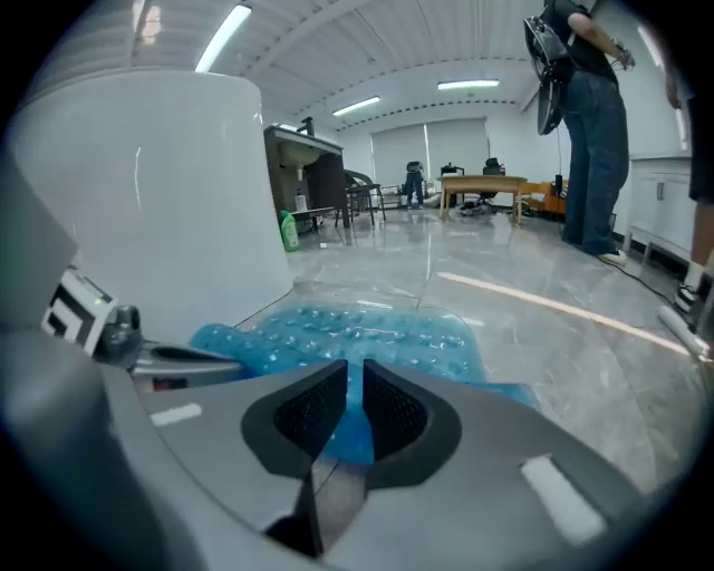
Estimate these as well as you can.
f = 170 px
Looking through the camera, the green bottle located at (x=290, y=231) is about 89.1 centimeters away.
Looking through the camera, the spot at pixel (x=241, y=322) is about 33.4 centimeters away.
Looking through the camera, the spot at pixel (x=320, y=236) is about 125.9 centimeters away.
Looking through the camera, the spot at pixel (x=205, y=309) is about 27.1 centimeters away.
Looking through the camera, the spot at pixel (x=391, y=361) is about 21.3 centimeters away.
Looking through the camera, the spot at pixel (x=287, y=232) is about 88.5 centimeters away.
